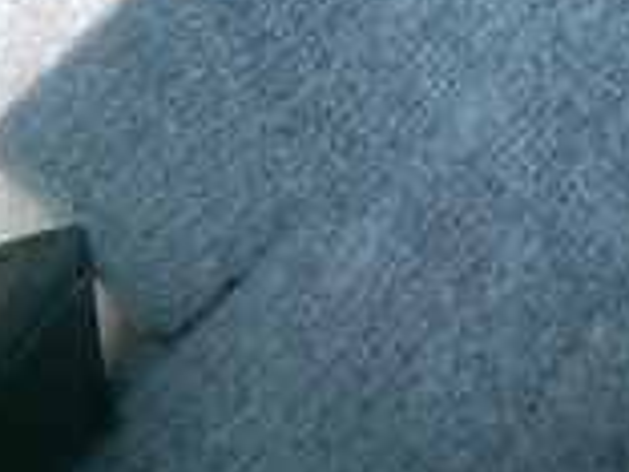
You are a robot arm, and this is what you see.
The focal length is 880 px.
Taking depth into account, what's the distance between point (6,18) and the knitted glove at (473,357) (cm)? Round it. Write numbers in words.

Seven centimetres

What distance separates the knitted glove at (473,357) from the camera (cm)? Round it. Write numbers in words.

Nine centimetres

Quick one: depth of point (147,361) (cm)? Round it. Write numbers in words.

Ten centimetres

